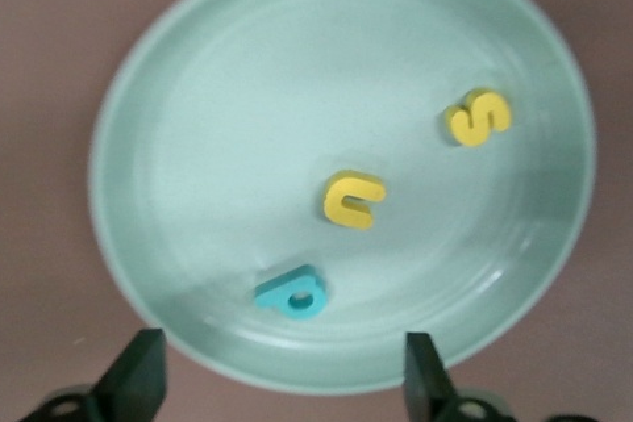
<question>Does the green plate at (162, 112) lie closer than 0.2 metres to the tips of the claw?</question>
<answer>yes</answer>
